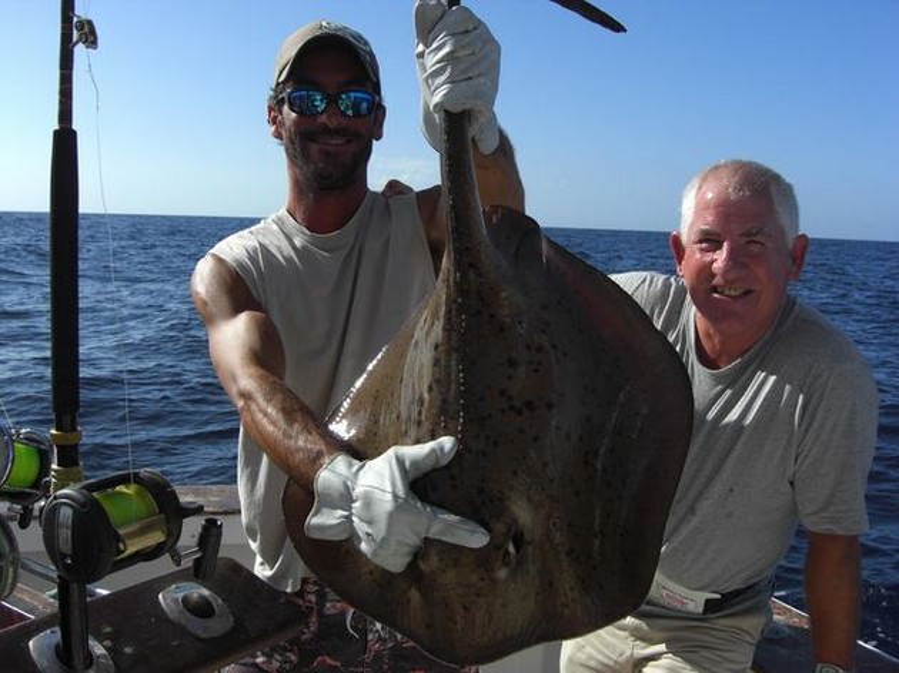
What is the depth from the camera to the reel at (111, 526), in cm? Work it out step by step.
Opposite edges: (51, 562), (201, 506)
Actual size across the view ~ 19.4 cm
Size in pixels = sqrt((201 - 51)**2 + (562 - 506)**2) = 160 px
Focal length ~ 990 px
Depth = focal length * actual size / size in pixels = 990 * 19.4 / 160 = 120.0 cm
